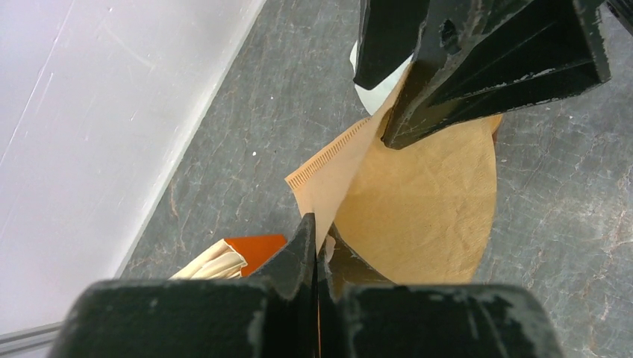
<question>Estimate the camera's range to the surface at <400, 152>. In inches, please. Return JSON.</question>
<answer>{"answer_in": 5.7}</answer>
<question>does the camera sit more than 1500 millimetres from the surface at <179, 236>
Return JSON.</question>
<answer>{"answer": false}</answer>
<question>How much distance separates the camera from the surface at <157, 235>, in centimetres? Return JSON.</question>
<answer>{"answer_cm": 62.6}</answer>
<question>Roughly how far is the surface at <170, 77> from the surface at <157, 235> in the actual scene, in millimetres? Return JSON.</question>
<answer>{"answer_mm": 299}</answer>
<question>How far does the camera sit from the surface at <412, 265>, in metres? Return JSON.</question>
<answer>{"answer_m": 0.136}</answer>
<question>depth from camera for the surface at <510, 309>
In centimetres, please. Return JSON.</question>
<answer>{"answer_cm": 3.2}</answer>
